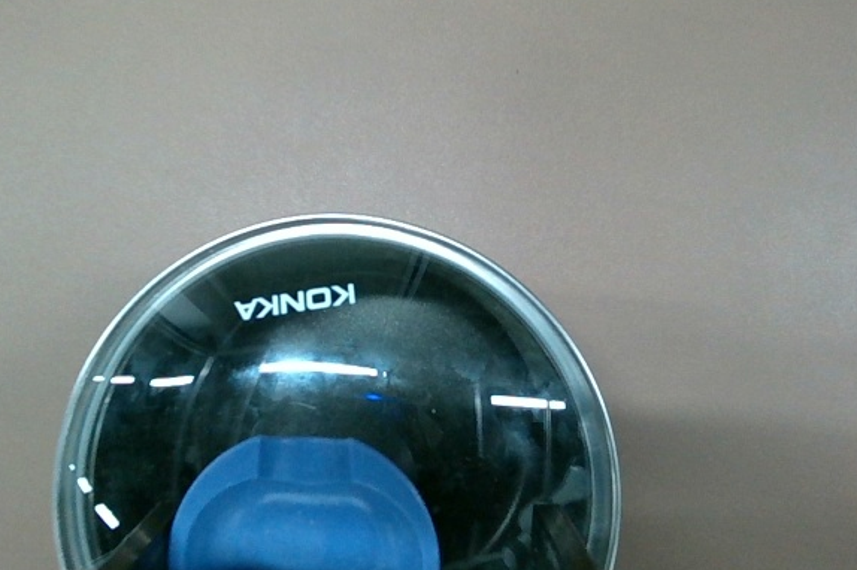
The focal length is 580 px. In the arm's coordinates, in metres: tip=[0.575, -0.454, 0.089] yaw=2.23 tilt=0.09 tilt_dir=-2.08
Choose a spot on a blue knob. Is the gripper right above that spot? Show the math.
Blue knob: at (303, 543)
Going straight down, the gripper lands at: (364, 514)
Error right in the picture ~ -0.009 m
Error up in the picture ~ 0.007 m (as if seen from straight overhead; perspective puts the point's pixel below the landing spot)
Picture right, in the arm's axes = (cos(yaw), sin(yaw)) = (cos(2.23), sin(2.23)) = (-0.612, 0.790)
Picture up, in the arm's axes = (-sin(yaw), cos(yaw)) = (-0.790, -0.612)
Move = error right * picture right + error up * picture up = -0.009 * (-0.612, 0.790) + 0.007 * (-0.790, -0.612) = (0.000, -0.011) m
Goal = tip + move = (0.575, -0.454) + (0.000, -0.011) = (0.575, -0.465) m
Length of the move = sqrt(0.000**2 + (-0.011)**2) = 0.011 m
Lined up (within 0.02 m)? 0.011 < 0.02, so yes
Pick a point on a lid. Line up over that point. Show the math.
Lid: at (371, 330)
Going straight down, the gripper lands at: (364, 514)
Error right in the picture ~ 0.001 m
Error up in the picture ~ 0.051 m
Picture right, in the arm's axes = (cos(yaw), sin(yaw)) = (cos(2.23), sin(2.23)) = (-0.612, 0.790)
Picture up, in the arm's axes = (-sin(yaw), cos(yaw)) = (-0.790, -0.612)
Move = error right * picture right + error up * picture up = 0.001 * (-0.612, 0.790) + 0.051 * (-0.790, -0.612) = (-0.041, -0.030) m
Goal = tip + move = (0.575, -0.454) + (-0.041, -0.030) = (0.534, -0.484) m
Length of the move = sqrt((-0.041)**2 + (-0.030)**2) = 0.051 m
Lined up already (within 0.02 m)? 0.051 >= 0.02, so no
